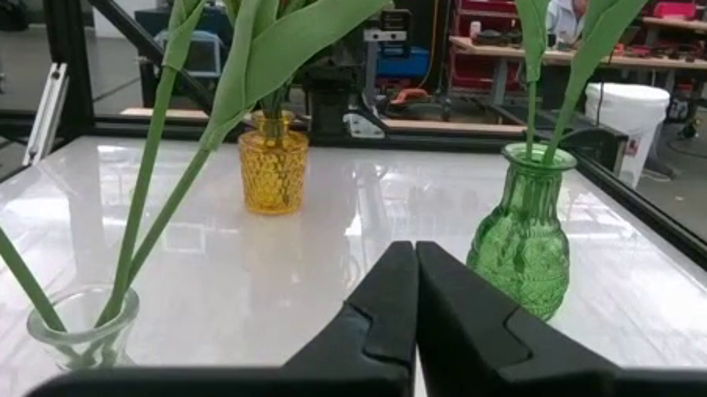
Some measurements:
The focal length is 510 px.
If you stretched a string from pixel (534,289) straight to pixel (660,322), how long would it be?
Just about 0.127 meters.
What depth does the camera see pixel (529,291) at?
Its depth is about 0.356 meters.
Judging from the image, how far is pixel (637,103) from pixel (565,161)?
roughly 2.773 meters
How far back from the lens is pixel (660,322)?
Roughly 0.395 meters from the viewpoint.
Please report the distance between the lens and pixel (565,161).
Roughly 0.340 meters from the viewpoint.
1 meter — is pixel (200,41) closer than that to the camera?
no
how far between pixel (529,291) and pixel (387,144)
I get 0.435 meters.
